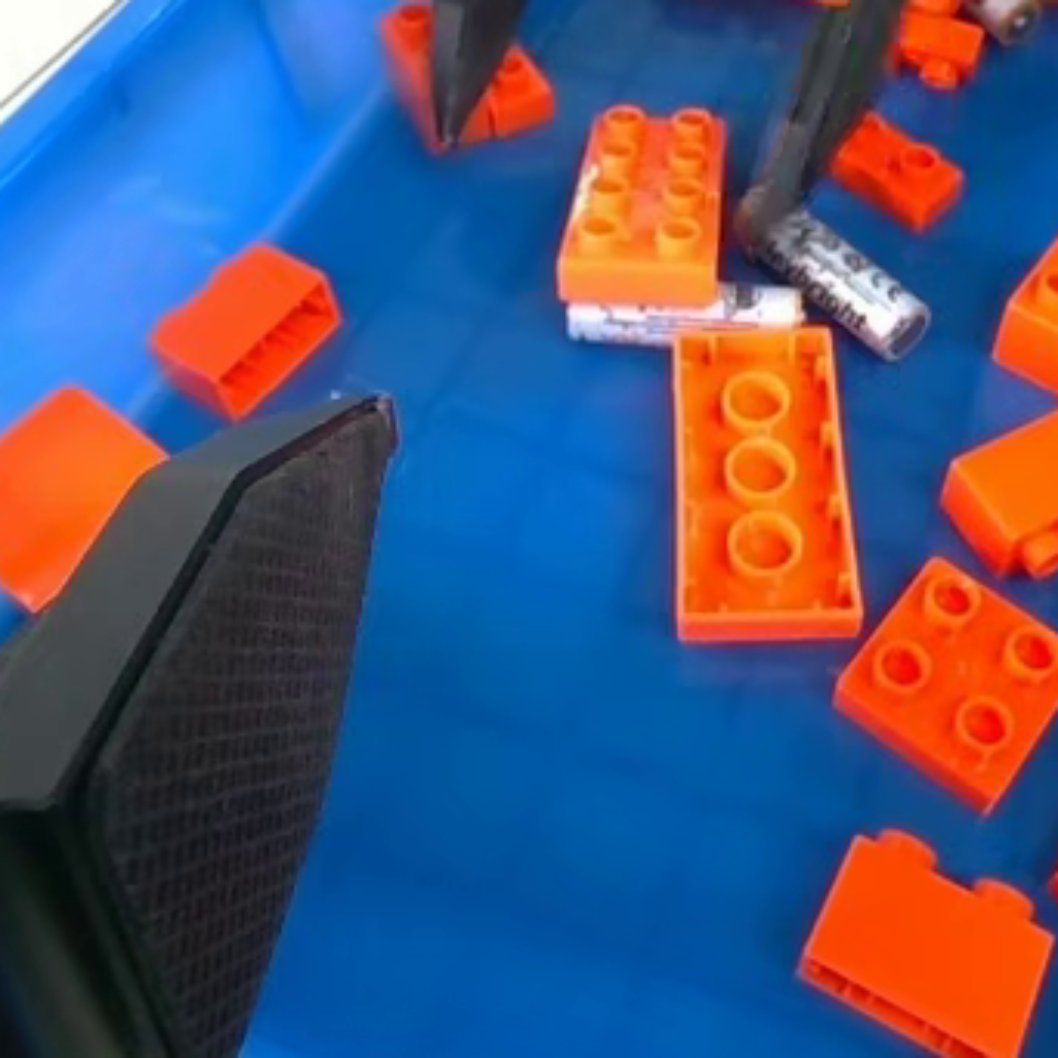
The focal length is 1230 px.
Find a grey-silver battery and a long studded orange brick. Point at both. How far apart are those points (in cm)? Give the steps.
Grey-silver battery: pixel (802, 249), depth ~ 23.8 cm
Long studded orange brick: pixel (645, 230), depth ~ 23.2 cm
Offset across the image ~ 3.1 cm
Depth offset = 23.8 - 23.2 = 0.6 cm
Total distance = sqrt(offset across the image**2 + depth offset**2) = sqrt(3.1**2 + 0.6**2) = 3.2 cm
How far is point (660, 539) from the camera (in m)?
0.211
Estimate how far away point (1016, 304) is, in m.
0.226
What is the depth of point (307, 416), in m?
0.089
